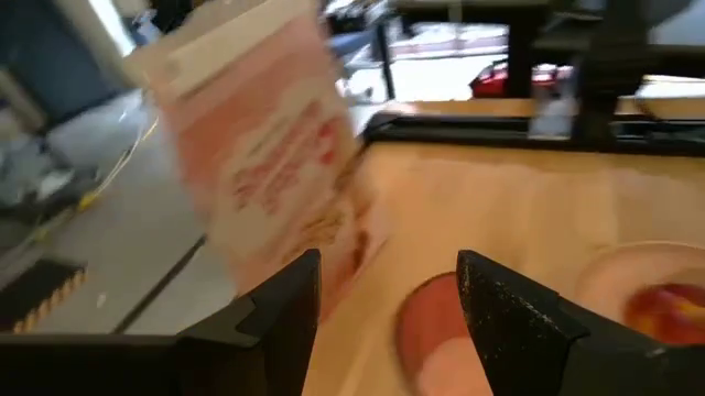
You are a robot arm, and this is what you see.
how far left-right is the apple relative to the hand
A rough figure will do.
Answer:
right: 27 cm
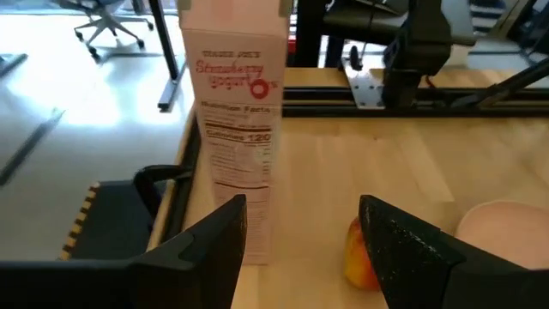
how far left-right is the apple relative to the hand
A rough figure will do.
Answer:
right: 8 cm
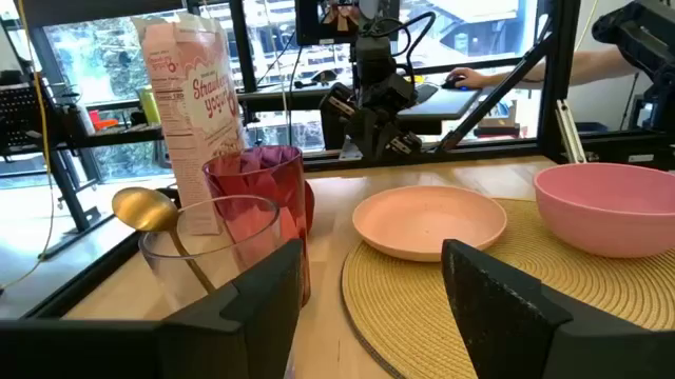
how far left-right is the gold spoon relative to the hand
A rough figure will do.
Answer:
left: 14 cm
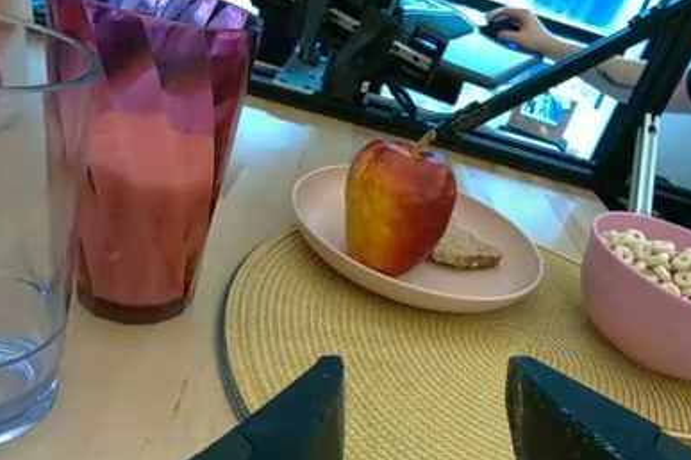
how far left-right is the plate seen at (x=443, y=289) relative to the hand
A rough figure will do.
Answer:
right: 4 cm
